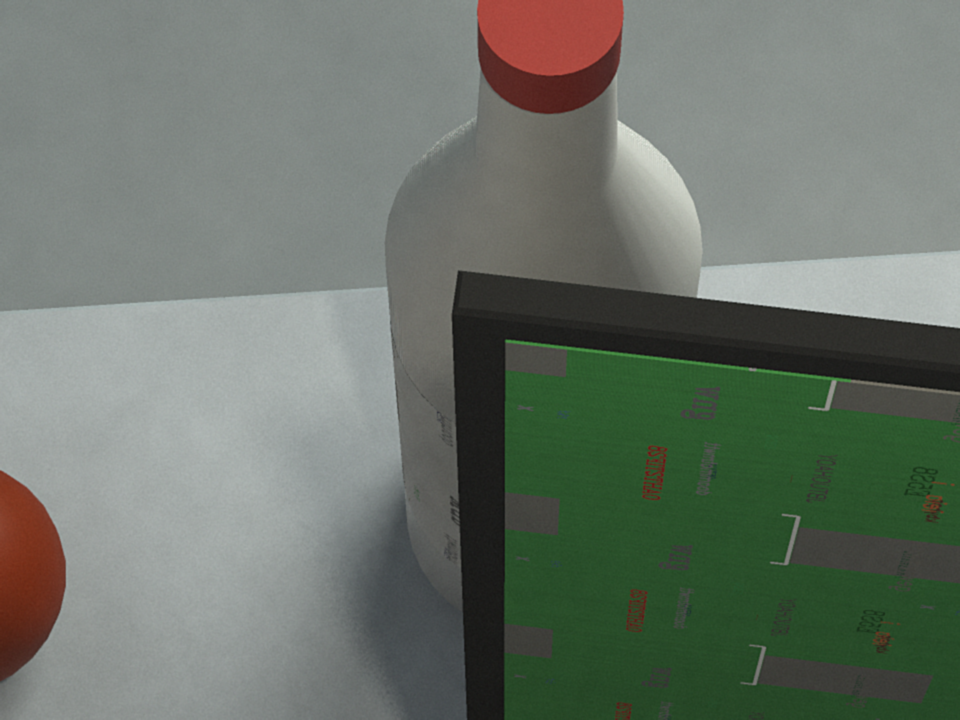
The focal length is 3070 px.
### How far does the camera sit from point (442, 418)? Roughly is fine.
76 cm

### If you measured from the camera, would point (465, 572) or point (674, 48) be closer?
point (465, 572)

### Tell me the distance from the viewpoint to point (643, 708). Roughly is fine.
70 cm

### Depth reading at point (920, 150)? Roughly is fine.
197 cm

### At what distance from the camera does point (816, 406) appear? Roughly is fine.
52 cm

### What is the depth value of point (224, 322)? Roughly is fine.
93 cm

